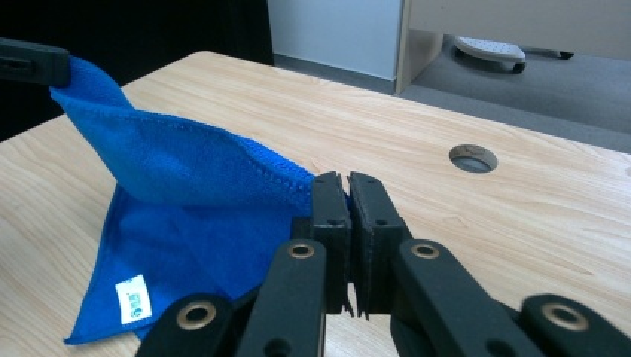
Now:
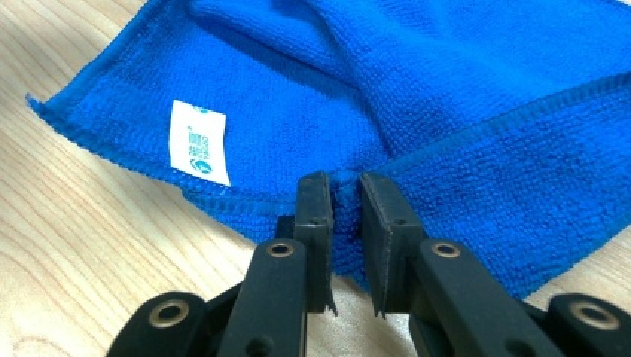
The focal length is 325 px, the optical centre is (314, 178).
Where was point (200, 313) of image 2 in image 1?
on the gripper
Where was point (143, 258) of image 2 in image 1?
out of view
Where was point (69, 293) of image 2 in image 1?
out of view
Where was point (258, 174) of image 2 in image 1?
hidden
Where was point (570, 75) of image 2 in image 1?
hidden
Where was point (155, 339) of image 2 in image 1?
on the gripper
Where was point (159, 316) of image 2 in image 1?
on the gripper
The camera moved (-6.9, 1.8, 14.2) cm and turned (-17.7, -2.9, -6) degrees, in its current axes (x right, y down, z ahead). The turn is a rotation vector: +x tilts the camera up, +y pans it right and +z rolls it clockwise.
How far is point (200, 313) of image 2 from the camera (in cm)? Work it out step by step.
Same point in image 1: it moves with the camera, so can't triangulate
Depth by eye ≈ 5.4 cm
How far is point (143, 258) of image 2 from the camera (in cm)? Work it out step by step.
Same point in image 1: out of view, so can't triangulate
Depth by eye ≈ 11.1 cm
